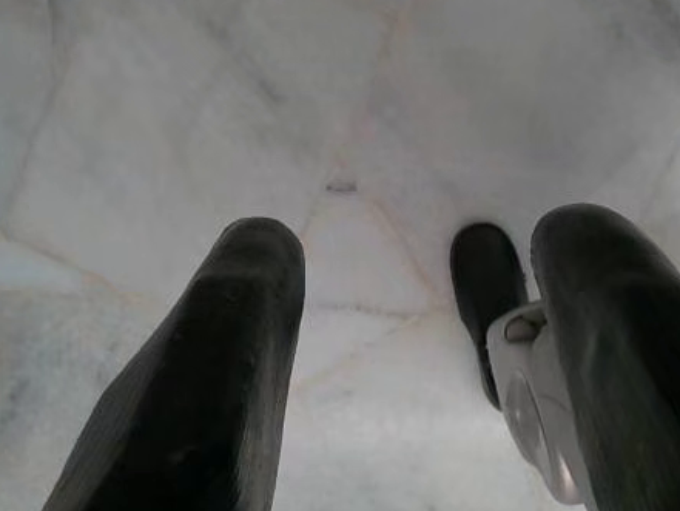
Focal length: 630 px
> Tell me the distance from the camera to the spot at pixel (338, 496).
28.6 inches
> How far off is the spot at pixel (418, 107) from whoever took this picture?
25.8 inches
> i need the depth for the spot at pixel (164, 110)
28.0 inches
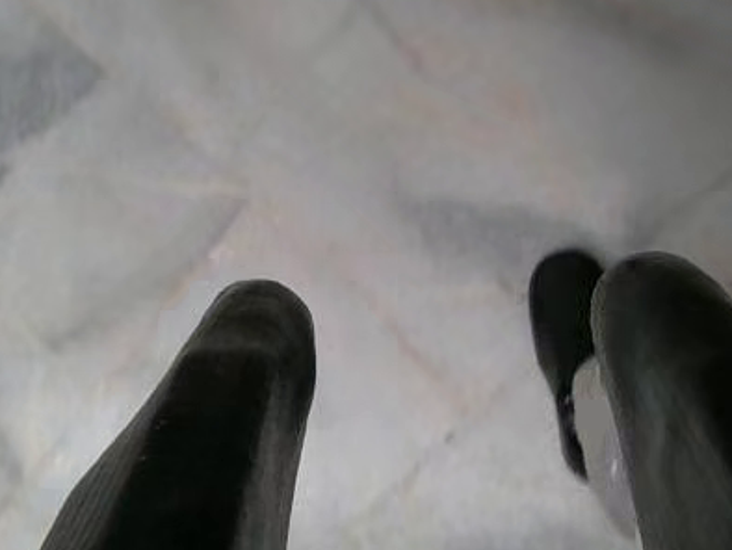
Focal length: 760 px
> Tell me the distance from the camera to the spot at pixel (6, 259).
29.4 inches
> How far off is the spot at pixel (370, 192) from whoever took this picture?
26.0 inches
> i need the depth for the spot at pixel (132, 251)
28.1 inches
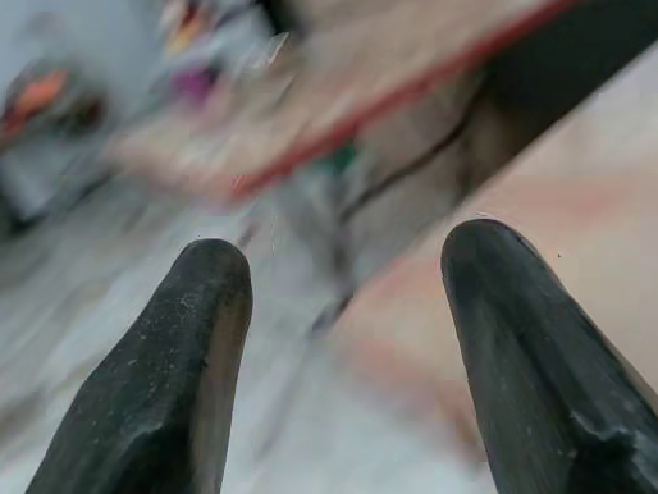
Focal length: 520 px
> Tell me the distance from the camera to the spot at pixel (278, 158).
22.2 inches
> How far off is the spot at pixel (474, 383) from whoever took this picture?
3.5 inches
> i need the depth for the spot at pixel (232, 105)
32.4 inches
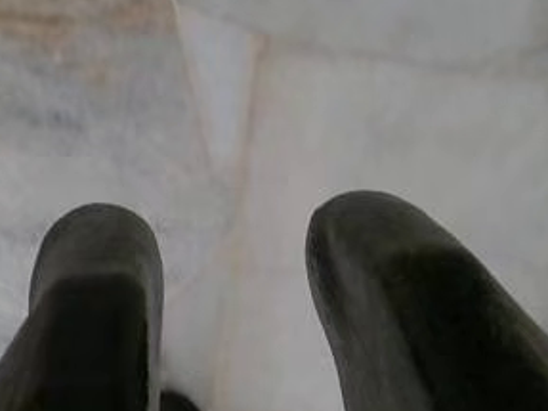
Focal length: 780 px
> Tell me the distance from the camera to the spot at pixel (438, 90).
26.9 inches
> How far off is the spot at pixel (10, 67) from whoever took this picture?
26.1 inches
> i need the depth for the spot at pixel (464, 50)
27.1 inches
